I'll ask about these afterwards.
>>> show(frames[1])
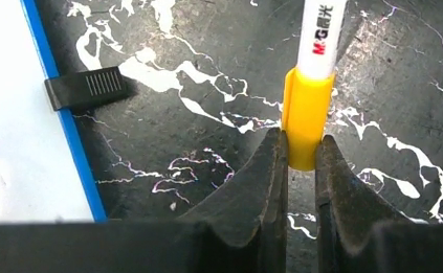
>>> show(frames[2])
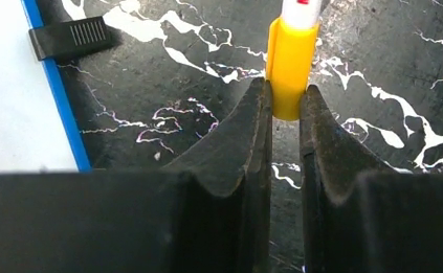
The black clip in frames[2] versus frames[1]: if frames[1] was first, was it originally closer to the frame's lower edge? yes
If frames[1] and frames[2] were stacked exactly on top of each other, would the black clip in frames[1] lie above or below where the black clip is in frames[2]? below
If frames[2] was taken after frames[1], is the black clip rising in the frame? yes
